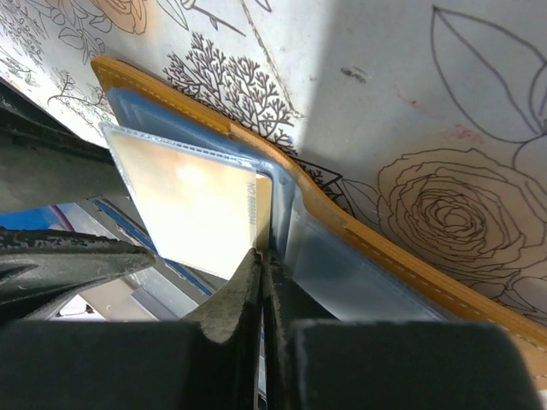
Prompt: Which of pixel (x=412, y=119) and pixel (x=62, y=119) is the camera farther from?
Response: pixel (x=62, y=119)

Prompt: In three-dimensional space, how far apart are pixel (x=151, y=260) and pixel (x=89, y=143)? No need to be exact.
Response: 47 millimeters

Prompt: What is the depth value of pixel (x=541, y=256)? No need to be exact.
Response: 75 millimeters

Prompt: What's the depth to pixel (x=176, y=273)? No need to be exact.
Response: 287 millimeters

